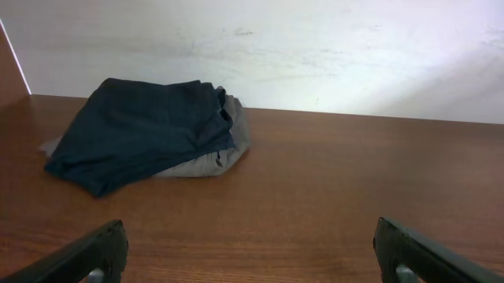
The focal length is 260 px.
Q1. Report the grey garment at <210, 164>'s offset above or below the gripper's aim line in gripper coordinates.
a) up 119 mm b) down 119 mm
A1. b

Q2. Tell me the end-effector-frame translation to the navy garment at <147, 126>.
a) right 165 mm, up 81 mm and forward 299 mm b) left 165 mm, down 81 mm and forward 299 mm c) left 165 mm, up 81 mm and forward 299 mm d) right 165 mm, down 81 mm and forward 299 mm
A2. b

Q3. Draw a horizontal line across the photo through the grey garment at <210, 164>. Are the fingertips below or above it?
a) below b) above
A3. a

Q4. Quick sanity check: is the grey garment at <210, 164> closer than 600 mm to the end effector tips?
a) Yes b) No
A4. a

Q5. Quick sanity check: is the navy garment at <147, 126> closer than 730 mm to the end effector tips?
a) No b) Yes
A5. b

